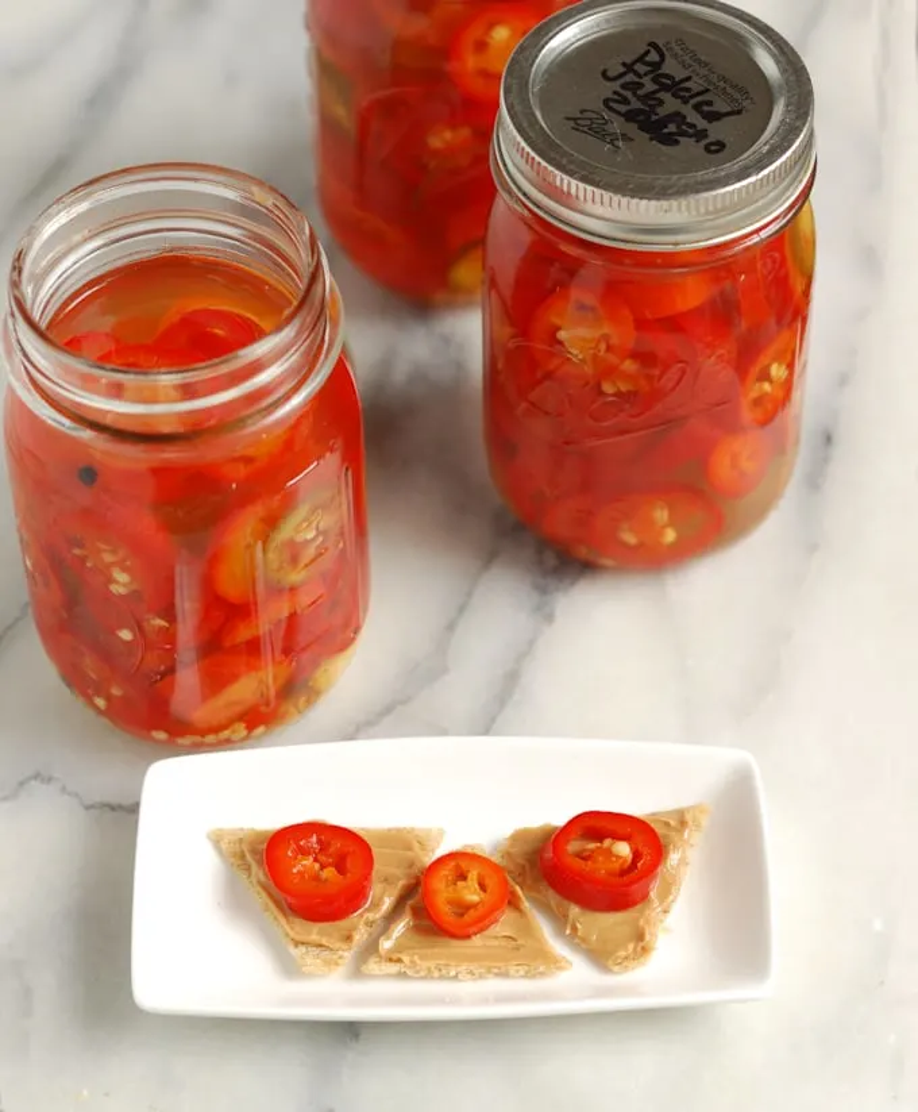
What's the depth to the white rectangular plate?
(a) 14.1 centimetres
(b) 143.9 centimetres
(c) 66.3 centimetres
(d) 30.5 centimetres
c
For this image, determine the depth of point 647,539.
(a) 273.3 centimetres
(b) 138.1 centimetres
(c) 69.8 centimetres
c
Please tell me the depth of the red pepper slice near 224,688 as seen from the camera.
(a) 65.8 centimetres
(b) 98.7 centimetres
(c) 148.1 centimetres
a
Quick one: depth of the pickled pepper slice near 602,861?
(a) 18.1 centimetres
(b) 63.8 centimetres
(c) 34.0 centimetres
b
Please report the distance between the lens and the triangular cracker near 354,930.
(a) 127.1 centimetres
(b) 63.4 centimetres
b
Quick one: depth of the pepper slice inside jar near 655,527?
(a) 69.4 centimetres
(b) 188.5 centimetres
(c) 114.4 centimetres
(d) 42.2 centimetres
a
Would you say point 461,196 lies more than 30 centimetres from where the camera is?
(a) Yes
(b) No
a
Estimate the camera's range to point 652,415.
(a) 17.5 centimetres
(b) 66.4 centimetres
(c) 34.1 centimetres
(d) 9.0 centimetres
b
